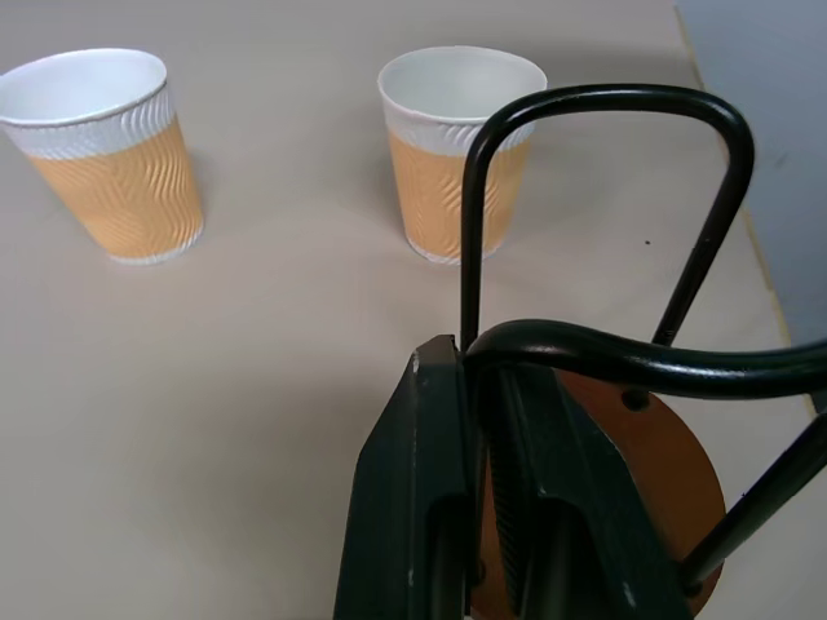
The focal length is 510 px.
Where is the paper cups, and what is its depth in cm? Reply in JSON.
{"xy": [110, 155], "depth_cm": 21.8}
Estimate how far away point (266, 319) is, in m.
0.241
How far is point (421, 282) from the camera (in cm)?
25.7
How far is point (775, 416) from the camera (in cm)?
19.8
